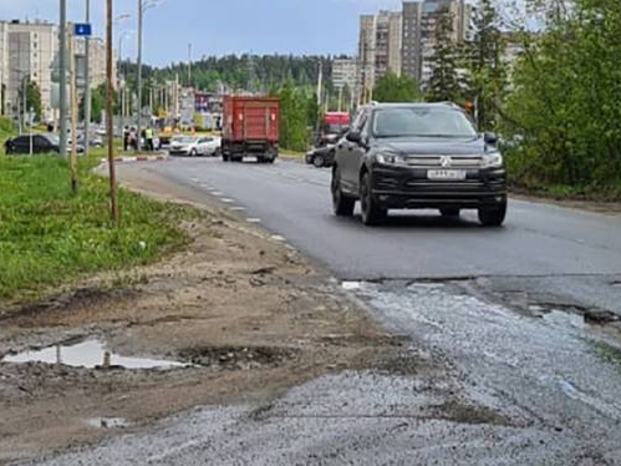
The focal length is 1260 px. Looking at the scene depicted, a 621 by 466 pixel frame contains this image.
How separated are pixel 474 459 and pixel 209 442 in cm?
119

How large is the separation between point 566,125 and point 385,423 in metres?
24.3

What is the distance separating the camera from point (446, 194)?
17.4 metres

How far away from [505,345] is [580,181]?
23233mm

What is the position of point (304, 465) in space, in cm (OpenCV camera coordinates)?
(-3, 99, 533)

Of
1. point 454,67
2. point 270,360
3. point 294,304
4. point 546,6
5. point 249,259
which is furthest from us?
point 454,67

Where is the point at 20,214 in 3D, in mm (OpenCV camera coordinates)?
(-4110, -256, 17670)

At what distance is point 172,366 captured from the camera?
7537 mm

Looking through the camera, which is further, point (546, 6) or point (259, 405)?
point (546, 6)

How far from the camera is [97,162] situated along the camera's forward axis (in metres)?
43.6

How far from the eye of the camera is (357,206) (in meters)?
22.3

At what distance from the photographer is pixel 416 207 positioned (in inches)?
692

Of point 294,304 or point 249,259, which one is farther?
point 249,259

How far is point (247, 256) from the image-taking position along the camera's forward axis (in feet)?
44.1

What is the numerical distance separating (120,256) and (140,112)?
64688 millimetres

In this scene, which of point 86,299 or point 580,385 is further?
point 86,299

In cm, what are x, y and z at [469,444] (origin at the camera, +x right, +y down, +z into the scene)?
(72, 95, 569)

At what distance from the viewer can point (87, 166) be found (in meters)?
36.3

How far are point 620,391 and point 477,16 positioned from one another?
180ft

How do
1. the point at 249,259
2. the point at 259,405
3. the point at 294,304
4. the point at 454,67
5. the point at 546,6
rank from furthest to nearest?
the point at 454,67 > the point at 546,6 > the point at 249,259 > the point at 294,304 > the point at 259,405

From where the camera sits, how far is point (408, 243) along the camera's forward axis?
1497 cm

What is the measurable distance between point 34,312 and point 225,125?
5366 centimetres

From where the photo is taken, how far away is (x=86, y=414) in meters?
6.30
